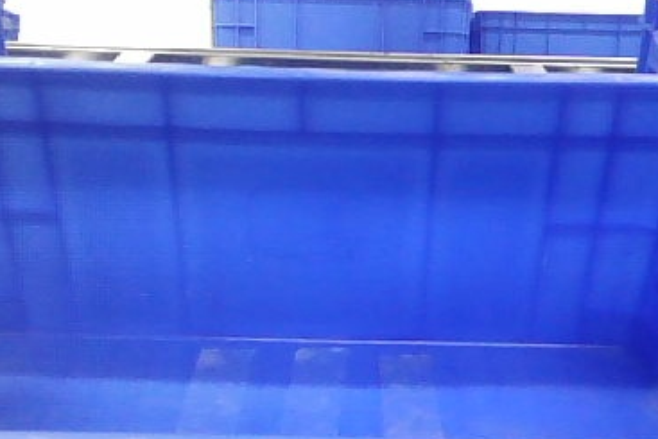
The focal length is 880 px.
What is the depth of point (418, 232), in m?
0.466
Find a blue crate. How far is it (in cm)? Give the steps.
Location: (264, 11)
Edges: (213, 9), (471, 17)
Size in the image = √((471 − 213)² + (17 − 9)²) = 258 px
Actual size ≈ 36.0 cm
Depth = focal length × actual size / size in the image = 880 × 36.0 / 258 = 122.8 cm
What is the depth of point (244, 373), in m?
0.473
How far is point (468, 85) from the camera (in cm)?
43.0
